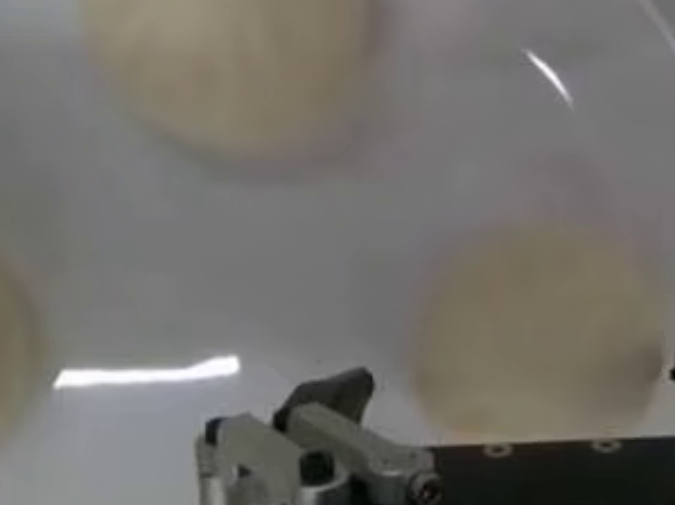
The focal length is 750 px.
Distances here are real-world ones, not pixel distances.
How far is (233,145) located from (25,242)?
2.49 inches

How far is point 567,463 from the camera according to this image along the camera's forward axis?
0.15 m

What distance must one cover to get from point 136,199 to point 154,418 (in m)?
0.07

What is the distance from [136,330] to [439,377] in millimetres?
93

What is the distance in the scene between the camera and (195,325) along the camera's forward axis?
23.8cm

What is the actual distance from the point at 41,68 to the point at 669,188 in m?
0.20

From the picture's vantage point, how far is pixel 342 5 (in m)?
0.23

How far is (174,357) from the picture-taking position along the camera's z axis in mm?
238

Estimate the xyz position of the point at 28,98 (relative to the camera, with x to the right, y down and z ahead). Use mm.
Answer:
(-86, -44, 229)

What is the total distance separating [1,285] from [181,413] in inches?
2.45

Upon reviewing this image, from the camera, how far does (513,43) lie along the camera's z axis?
0.24 m

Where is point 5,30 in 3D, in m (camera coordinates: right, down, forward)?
(-0.091, -0.062, 0.225)

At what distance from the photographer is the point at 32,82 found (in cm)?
22.8

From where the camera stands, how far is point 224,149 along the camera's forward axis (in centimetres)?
23.5

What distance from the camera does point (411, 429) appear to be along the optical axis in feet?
0.82

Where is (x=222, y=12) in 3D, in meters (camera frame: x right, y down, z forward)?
(-0.034, -0.072, 0.230)

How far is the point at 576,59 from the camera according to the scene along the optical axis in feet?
0.77

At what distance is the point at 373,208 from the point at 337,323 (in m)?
0.04
